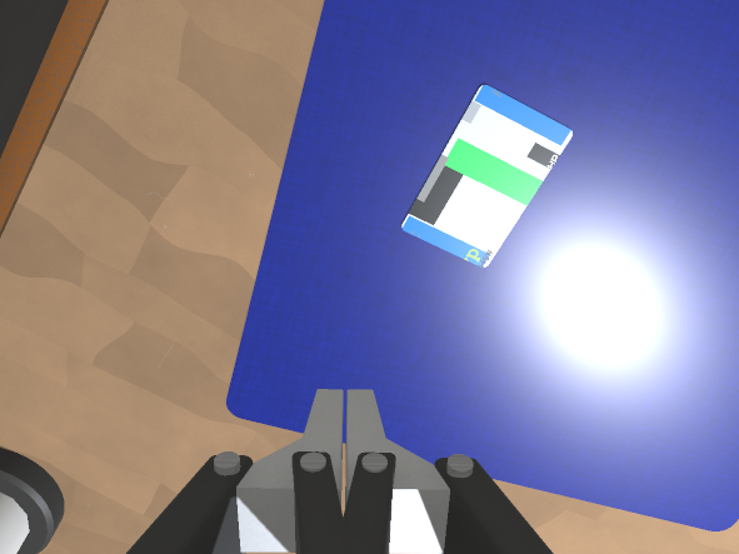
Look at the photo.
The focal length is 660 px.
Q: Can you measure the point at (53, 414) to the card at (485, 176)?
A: 306 mm
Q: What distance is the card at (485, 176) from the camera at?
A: 341 mm
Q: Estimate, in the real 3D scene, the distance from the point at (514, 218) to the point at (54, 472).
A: 343 mm
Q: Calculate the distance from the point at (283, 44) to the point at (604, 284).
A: 216 mm
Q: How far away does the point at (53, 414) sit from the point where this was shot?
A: 415 mm
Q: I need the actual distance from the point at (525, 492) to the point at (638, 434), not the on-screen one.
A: 83 mm
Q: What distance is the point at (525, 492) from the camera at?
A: 441 mm
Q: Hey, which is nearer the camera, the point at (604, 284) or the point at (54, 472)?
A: The point at (604, 284)
